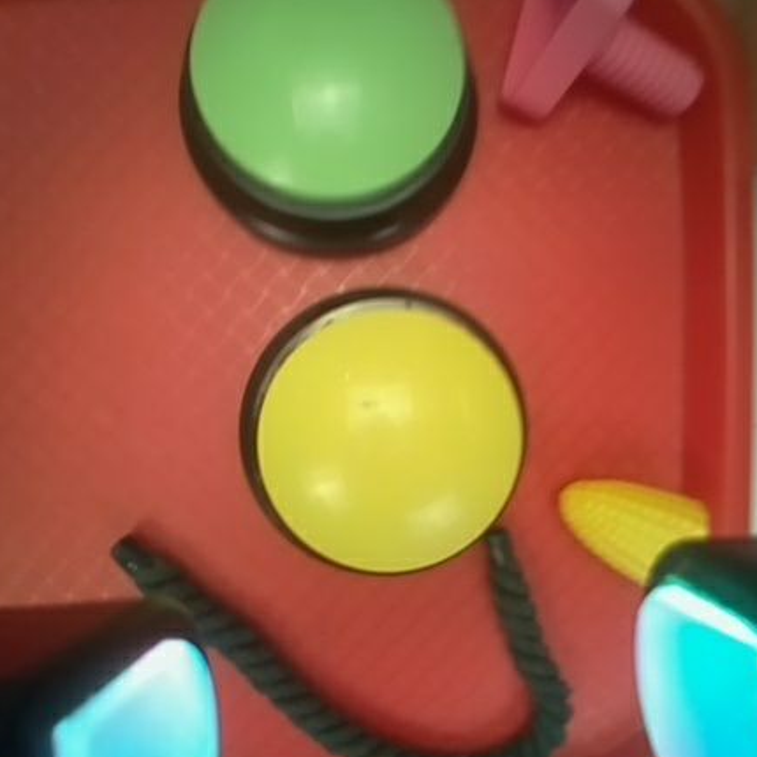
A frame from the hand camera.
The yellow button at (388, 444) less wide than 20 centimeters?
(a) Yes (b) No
a
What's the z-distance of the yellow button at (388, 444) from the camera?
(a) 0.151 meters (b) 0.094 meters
a
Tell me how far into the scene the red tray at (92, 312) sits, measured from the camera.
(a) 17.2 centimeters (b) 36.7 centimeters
a
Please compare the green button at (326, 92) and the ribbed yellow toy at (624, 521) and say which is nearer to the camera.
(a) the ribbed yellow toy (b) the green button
b
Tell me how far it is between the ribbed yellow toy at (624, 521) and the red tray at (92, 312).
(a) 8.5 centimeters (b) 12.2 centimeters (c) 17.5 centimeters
c
